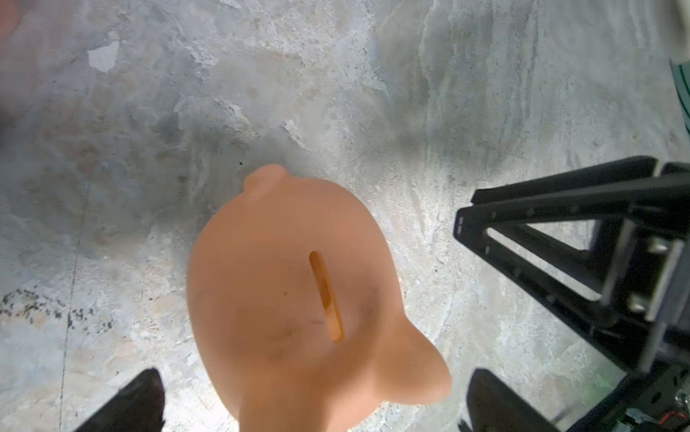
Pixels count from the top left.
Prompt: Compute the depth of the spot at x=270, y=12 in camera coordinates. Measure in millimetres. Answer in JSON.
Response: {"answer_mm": 209}

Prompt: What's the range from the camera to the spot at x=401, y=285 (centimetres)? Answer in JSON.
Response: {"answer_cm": 24.9}

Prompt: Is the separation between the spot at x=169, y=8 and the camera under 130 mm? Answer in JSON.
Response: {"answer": false}

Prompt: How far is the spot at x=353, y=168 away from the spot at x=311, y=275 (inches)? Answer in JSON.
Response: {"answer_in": 5.1}

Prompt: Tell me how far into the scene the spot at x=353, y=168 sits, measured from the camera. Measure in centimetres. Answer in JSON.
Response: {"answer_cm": 23.4}

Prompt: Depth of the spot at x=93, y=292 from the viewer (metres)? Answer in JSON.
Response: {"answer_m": 0.166}

